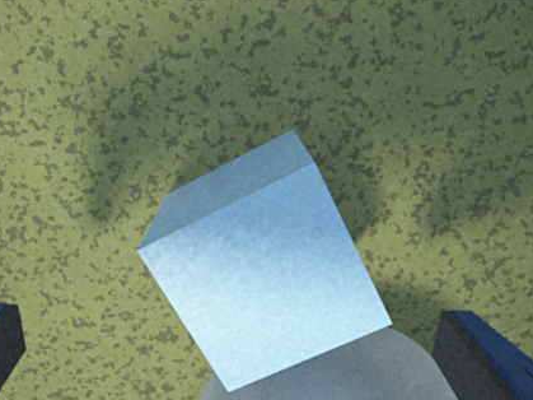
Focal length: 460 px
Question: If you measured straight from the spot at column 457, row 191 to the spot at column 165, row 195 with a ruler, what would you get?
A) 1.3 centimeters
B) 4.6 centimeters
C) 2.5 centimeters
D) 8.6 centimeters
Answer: D

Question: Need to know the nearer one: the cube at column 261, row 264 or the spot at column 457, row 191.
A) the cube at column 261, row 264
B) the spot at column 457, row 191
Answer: A

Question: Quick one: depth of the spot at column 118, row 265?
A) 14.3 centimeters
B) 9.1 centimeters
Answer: A

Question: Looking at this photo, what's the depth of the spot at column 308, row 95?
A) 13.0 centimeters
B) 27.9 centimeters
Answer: A

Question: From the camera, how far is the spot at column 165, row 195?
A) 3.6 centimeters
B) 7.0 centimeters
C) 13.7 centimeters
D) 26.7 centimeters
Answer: C

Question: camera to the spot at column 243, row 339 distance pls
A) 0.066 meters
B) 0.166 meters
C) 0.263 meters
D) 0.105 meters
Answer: D

